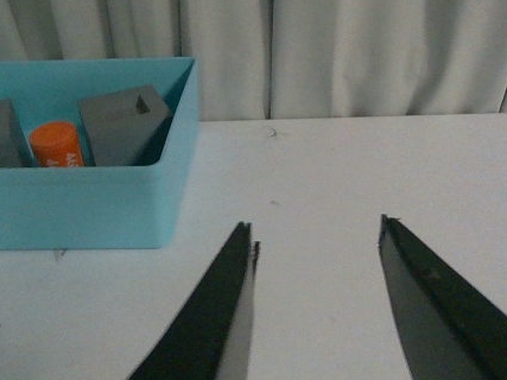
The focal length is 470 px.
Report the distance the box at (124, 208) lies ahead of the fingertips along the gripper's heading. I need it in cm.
25.0 cm
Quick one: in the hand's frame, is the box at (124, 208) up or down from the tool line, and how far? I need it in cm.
down by 20.5 cm
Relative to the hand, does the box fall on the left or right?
left
